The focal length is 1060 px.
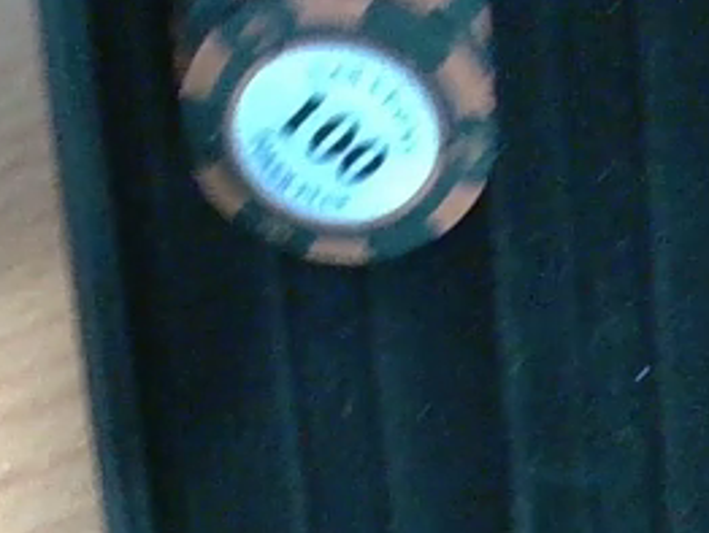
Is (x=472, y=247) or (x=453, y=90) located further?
(x=472, y=247)

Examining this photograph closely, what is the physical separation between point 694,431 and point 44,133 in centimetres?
10.3

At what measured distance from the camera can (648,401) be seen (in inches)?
6.07

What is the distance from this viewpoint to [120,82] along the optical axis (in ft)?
0.49

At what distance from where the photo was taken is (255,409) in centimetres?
15.0

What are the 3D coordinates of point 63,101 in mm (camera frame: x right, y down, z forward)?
(-40, -22, 149)

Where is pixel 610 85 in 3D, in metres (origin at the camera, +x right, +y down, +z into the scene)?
(0.037, -0.026, 0.156)

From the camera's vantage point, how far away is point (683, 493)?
153 millimetres

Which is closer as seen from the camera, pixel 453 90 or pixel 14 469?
pixel 453 90

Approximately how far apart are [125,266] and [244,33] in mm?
40

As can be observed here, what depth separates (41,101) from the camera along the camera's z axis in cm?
15.3

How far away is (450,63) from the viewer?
12.6cm

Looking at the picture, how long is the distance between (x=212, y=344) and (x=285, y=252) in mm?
17

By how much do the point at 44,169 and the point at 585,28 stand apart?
3.15 inches

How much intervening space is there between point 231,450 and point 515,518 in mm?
44

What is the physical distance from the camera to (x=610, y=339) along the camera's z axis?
0.510 feet

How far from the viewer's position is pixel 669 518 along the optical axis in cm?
15.3

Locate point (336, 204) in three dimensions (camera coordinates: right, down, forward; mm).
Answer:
(-2, -8, 135)

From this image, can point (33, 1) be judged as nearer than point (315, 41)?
No

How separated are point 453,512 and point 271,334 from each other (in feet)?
0.12

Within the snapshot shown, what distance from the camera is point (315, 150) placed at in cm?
13.0
